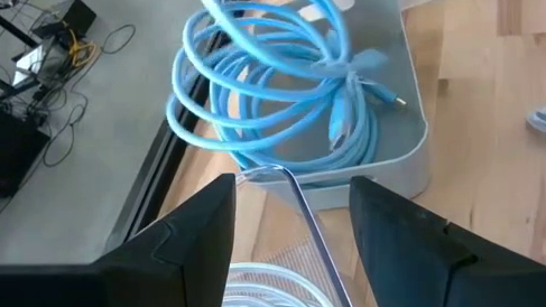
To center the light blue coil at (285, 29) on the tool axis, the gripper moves 1.0 cm right and 2.9 cm up.
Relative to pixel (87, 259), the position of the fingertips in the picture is higher.
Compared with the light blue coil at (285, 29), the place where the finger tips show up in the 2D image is lower.
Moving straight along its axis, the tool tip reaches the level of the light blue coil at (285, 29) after 22.0 cm.
